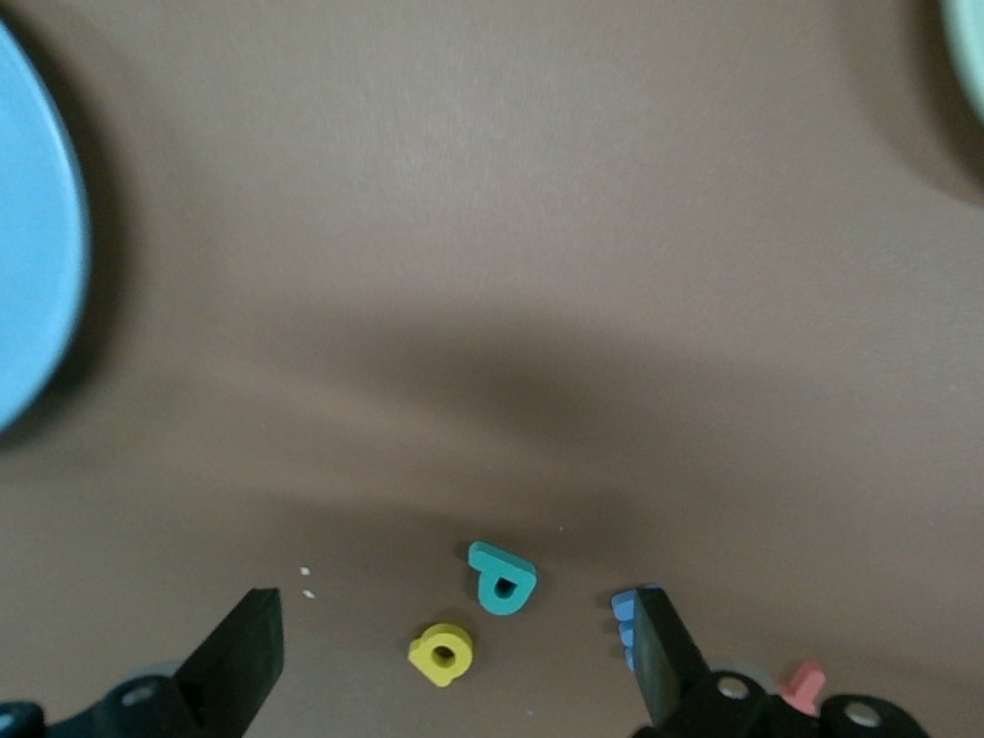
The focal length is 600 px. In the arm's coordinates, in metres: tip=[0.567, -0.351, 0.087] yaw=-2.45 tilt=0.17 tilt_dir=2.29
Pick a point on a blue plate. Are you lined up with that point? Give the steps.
Blue plate: pixel (42, 196)
Spot straight below the gripper: (471, 465)
Gap right in the image ≈ -0.151 m
Gap up in the image ≈ 0.114 m
Image right, in the arm's axes = (cos(yaw), sin(yaw)) = (cos(-2.45), sin(-2.45)) = (-0.770, -0.638)
Image up, in the arm's axes = (-sin(yaw), cos(yaw)) = (0.638, -0.770)
Move = gap right × image right + gap up × image up = -0.151 × (-0.770, -0.638) + 0.114 × (0.638, -0.770) = (0.189, 0.009) m
Target = tip + move = (0.567, -0.351) + (0.189, 0.009) = (0.756, -0.342) m
Distance to move = √(0.189² + 0.009²) = 0.189 m
Lined up (within 0.02 m)? 0.189 ≥ 0.02, so no
